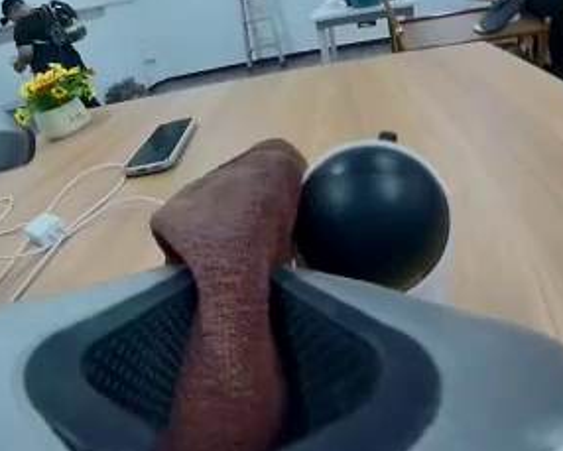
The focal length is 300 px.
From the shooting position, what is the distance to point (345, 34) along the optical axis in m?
3.236

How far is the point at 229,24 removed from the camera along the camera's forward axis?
3236mm

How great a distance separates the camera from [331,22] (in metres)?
1.329

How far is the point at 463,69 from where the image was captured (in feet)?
1.387

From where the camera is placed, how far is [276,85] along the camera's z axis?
0.549m

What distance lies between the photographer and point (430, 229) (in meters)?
0.107

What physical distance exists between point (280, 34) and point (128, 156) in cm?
365.8

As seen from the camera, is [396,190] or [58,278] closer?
[396,190]

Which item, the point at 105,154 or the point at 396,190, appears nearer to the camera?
the point at 396,190

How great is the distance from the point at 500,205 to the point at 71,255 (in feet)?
1.273

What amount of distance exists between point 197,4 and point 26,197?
13.042 feet

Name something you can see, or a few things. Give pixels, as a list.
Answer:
- brown cloth (227, 298)

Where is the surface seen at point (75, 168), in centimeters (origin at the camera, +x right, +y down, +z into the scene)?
(-35.2, -7.7, 43.7)

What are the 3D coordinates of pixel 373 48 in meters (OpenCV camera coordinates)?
(1.186, -2.042, 3.121)

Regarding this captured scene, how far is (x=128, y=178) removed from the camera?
0.375 meters

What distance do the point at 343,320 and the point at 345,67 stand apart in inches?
23.22

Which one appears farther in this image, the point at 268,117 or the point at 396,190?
the point at 268,117

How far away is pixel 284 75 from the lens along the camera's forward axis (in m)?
0.591
